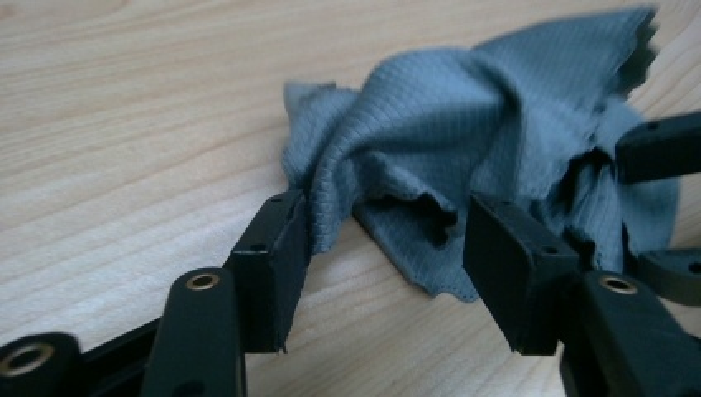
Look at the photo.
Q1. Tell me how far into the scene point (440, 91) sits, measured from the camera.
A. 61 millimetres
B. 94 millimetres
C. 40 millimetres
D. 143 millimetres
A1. B.

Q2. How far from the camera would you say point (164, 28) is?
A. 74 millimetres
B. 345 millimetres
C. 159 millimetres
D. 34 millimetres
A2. C.

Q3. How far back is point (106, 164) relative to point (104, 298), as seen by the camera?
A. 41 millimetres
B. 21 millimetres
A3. B.

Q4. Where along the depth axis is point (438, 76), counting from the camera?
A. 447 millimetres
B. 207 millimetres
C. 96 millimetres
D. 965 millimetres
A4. C.

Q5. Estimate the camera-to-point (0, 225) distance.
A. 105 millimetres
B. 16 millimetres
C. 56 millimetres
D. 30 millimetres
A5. A.

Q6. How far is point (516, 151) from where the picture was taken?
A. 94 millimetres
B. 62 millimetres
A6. A.

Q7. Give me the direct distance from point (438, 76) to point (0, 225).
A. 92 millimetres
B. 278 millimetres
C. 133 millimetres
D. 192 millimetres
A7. C.

